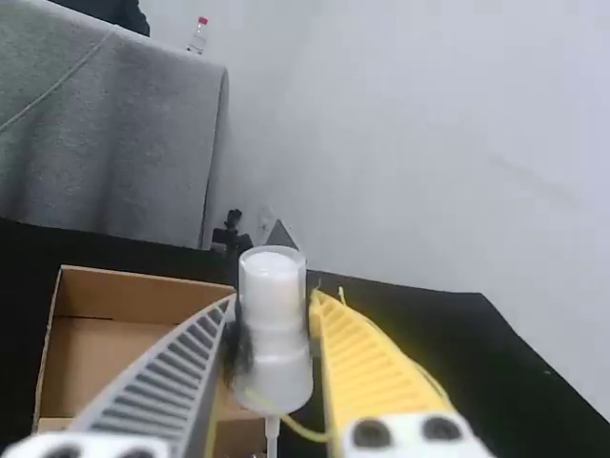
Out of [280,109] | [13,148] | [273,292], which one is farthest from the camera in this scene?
[280,109]

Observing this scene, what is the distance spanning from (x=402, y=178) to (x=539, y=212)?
37.5cm

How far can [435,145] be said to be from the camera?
102.5cm

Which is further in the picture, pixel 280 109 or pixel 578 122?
pixel 280 109

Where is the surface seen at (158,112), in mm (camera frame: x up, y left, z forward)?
(161, 198, 628)

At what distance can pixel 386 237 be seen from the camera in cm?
112.1

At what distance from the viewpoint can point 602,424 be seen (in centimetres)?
61.2

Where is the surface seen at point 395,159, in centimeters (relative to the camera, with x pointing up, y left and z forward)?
(16.8, -26.3, 114.3)

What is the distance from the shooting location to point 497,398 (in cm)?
56.1

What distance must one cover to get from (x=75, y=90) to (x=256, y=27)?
4.638 ft

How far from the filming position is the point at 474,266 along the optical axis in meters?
0.885

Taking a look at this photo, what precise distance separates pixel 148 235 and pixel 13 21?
34.4 cm

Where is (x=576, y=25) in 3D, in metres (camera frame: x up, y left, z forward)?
(0.353, -0.500, 0.767)

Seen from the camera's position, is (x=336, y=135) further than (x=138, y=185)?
Yes

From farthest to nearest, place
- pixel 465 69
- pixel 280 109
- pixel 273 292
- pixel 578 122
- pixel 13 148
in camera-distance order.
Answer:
pixel 280 109 → pixel 465 69 → pixel 578 122 → pixel 13 148 → pixel 273 292

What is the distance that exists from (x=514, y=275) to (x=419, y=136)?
16.63 inches

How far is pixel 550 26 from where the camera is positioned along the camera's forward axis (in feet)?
2.666

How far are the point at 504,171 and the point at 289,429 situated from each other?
2.272ft

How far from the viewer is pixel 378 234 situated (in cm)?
114.9

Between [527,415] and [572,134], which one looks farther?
[572,134]

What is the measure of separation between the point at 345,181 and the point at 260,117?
26.68 inches

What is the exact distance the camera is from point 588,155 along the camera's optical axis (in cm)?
72.2

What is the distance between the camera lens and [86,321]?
0.391 m
